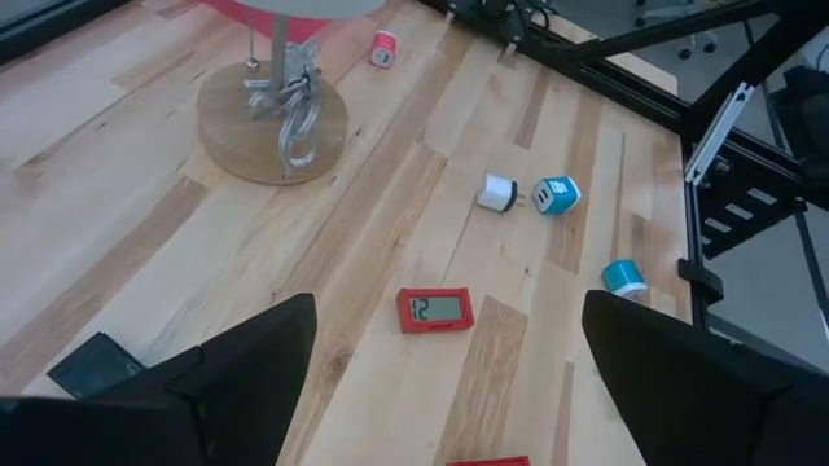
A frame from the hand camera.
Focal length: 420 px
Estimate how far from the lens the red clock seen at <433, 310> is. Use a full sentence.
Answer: The camera sees the red clock seen at <433, 310> at a depth of 364 mm.
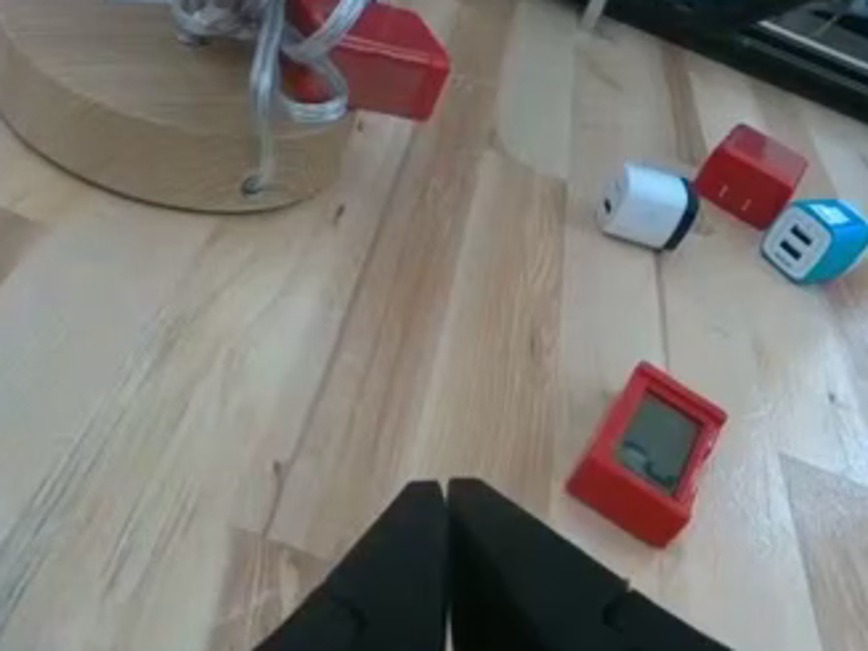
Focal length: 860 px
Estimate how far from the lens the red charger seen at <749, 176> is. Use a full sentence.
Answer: The camera sees the red charger seen at <749, 176> at a depth of 451 mm.
